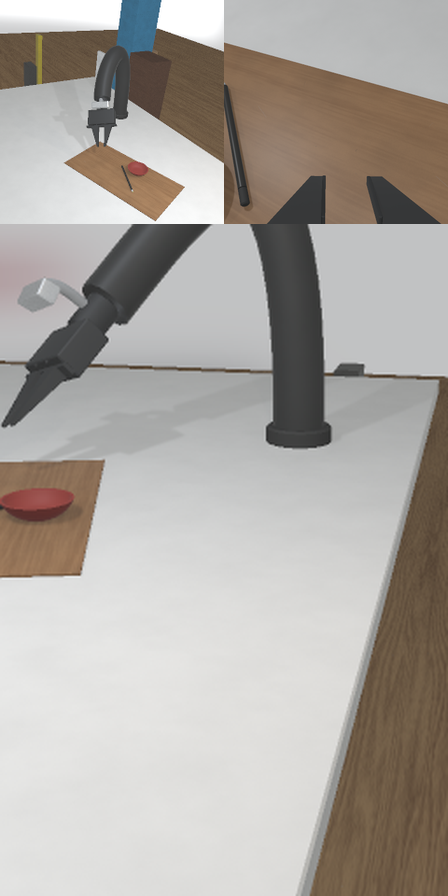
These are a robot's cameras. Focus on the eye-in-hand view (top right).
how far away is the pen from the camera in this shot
About 245mm
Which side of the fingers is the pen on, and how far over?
Left 88mm
